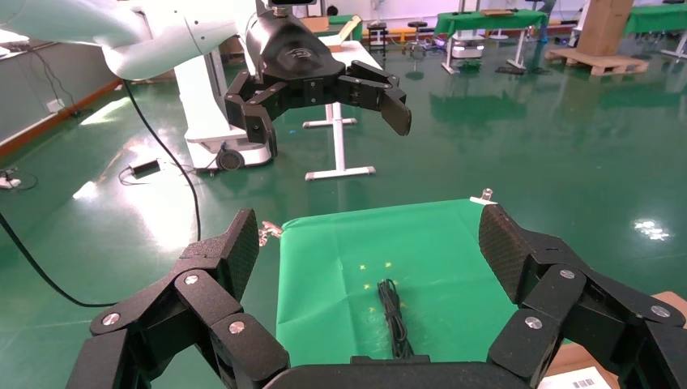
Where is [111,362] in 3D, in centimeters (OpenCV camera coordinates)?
(-5.0, 3.5, 7.4)

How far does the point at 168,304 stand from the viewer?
98 millimetres

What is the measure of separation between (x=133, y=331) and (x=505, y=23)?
3.858m

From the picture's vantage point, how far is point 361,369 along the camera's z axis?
2.68 inches

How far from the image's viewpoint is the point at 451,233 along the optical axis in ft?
2.954

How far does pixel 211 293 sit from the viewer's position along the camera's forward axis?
95 mm

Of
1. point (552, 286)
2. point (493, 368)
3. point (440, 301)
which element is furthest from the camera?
point (440, 301)

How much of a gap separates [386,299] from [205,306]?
0.656m

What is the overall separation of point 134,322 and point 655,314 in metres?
0.128

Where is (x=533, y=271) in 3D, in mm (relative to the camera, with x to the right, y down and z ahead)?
(59, 23, 110)

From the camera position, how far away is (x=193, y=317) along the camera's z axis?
0.098m

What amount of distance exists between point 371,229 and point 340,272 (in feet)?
0.554

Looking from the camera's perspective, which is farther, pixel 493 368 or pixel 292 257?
pixel 292 257

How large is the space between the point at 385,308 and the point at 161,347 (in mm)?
649

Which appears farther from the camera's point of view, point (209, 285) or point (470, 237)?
point (470, 237)

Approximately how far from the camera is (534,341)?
2.98 inches

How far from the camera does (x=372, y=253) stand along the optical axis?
0.849 metres

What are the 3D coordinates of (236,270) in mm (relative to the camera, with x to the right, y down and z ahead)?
(-37, 24, 120)

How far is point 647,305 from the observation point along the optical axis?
8.9 cm

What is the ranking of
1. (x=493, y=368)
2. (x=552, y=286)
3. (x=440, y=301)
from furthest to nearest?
(x=440, y=301) → (x=552, y=286) → (x=493, y=368)

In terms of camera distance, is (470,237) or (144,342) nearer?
(144,342)

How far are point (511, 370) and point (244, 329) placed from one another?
58 mm

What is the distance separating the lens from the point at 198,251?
0.381ft
